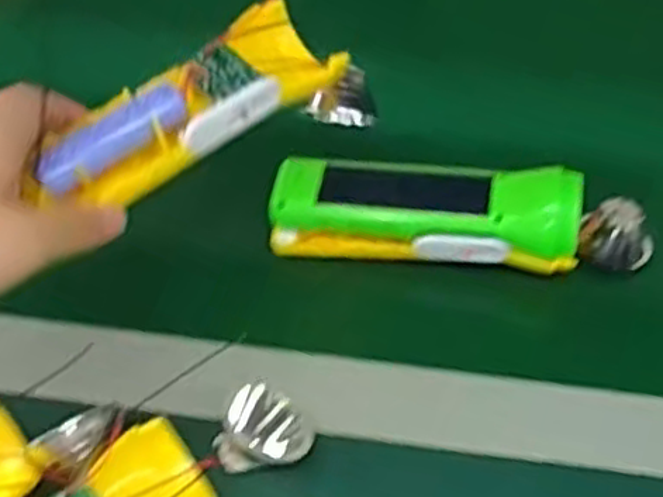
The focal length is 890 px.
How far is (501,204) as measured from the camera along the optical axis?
456 mm

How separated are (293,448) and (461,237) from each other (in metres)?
0.141

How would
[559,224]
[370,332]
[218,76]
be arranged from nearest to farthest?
1. [218,76]
2. [559,224]
3. [370,332]

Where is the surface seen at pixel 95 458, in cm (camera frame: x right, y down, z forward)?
(-10.2, 9.2, 39.9)

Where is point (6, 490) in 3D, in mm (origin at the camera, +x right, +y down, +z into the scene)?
(-141, 106, 405)

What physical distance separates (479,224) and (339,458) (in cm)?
14.1

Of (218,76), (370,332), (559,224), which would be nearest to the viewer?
(218,76)

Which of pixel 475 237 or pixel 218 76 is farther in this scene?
pixel 475 237

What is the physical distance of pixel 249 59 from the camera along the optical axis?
1.324 ft

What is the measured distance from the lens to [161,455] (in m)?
0.419

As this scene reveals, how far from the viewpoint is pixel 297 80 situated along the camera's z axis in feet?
1.311

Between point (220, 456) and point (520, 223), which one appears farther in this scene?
point (520, 223)

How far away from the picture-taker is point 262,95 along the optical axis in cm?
39.1

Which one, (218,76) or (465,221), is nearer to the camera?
(218,76)

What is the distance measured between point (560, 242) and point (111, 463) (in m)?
0.241

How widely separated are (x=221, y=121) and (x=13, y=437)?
0.171 metres

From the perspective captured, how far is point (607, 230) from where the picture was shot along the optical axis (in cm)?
47.7

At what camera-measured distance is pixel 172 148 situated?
38.1 cm

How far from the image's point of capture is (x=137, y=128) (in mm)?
375

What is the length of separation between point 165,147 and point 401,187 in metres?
0.160

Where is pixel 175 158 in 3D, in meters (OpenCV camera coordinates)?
(-0.064, -0.037, 0.380)

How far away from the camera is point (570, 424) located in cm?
42.4
